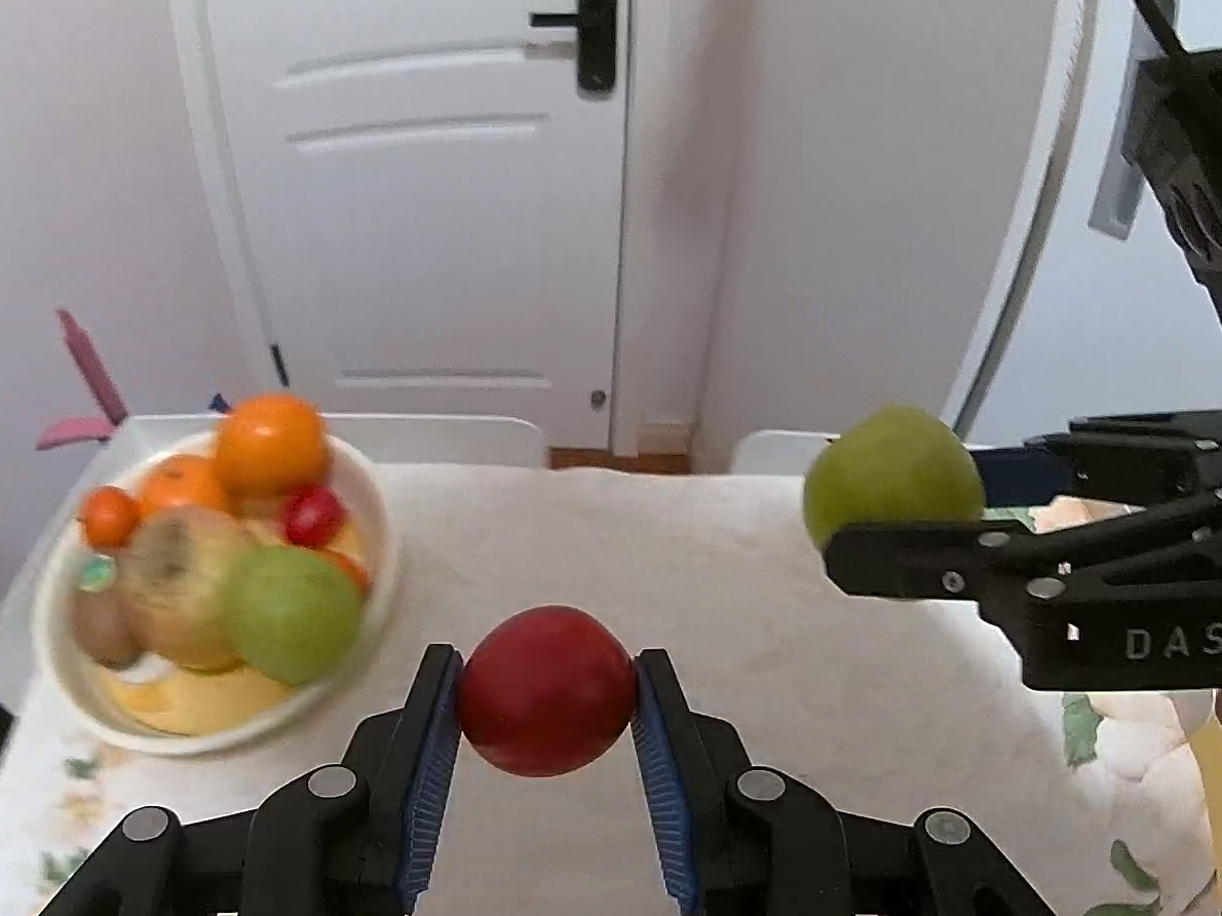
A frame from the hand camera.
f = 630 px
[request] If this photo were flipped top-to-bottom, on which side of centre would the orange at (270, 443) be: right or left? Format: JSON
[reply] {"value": "left"}
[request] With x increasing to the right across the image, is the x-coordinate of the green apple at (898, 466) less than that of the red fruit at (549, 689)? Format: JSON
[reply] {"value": "no"}
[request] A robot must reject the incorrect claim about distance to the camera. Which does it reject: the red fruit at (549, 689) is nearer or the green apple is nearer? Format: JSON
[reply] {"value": "the green apple is nearer"}
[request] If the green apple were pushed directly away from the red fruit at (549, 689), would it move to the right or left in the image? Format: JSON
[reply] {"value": "right"}
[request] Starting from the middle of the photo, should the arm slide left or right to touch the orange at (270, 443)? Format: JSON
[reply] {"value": "left"}
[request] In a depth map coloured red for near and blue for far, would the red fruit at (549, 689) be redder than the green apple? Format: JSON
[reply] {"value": "yes"}
